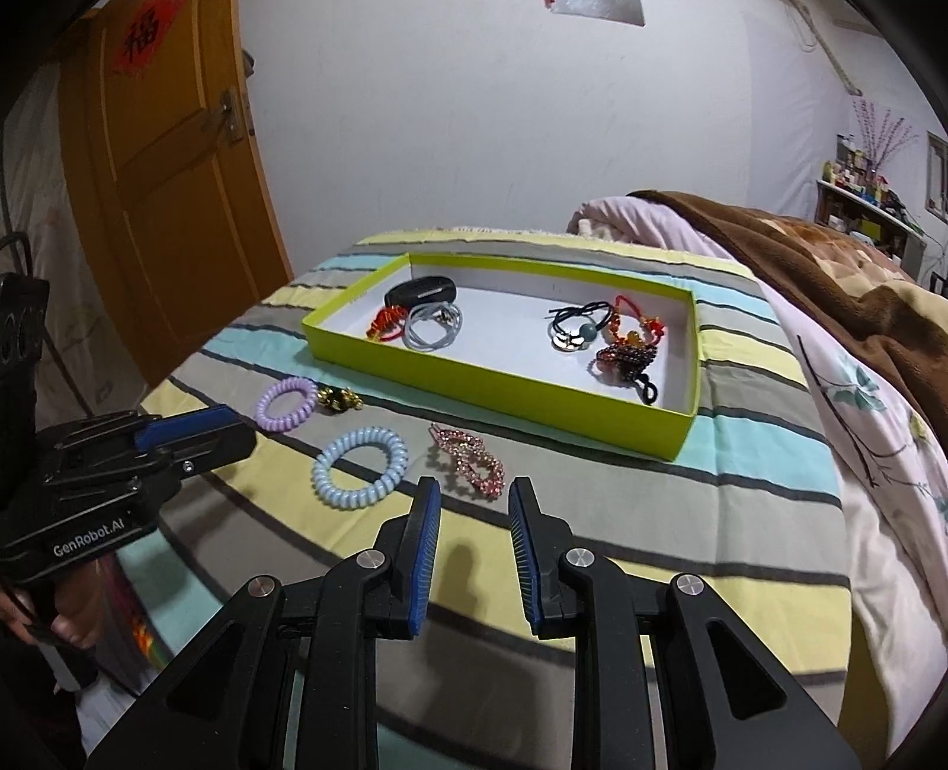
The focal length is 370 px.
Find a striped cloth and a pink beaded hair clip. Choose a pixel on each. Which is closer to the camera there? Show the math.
Striped cloth: at (745, 512), depth ≈ 13.6 cm
Pink beaded hair clip: at (468, 453), depth ≈ 19.0 cm
Compare the depths: 13.6 < 19.0
Answer: striped cloth
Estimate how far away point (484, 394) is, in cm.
20.5
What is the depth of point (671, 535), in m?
0.139
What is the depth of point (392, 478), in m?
0.176
